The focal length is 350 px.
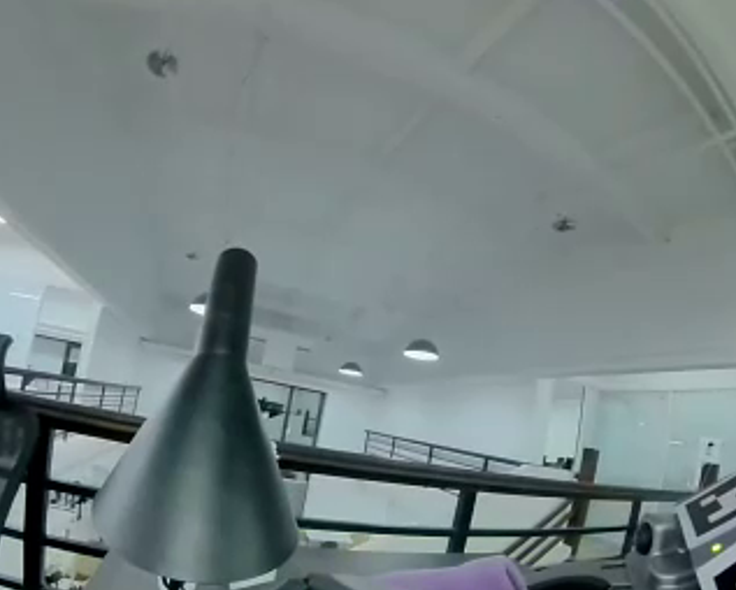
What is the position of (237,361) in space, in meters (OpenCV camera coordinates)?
(-0.102, 0.049, 0.258)

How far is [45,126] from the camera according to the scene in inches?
75.97

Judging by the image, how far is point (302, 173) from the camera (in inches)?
134.16

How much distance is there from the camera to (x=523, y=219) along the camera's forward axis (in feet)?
11.323

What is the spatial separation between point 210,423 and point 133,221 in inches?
175.23

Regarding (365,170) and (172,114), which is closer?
(172,114)

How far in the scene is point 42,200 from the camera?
2243mm

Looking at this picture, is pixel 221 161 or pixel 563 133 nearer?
pixel 563 133

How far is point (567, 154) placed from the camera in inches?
106.80

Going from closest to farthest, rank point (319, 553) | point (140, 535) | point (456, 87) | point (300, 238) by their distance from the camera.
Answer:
point (140, 535) → point (319, 553) → point (456, 87) → point (300, 238)

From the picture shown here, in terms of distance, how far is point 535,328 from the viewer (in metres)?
4.467

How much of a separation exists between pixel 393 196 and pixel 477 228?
92.3 centimetres

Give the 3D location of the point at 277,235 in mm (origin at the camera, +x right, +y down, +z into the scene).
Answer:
(-1076, -746, 4265)

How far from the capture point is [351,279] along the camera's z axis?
4987 mm

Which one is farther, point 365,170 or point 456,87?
point 365,170

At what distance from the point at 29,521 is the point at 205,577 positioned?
40.46 inches

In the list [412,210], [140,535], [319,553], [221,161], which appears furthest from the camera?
[412,210]

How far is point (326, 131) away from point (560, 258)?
2.663 m

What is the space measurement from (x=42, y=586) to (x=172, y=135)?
3399 mm

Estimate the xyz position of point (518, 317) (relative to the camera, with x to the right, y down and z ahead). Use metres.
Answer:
(1.953, 0.222, 4.494)

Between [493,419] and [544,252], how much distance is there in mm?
2959

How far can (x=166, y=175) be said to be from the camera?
130.07 inches

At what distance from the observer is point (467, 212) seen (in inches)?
141.17
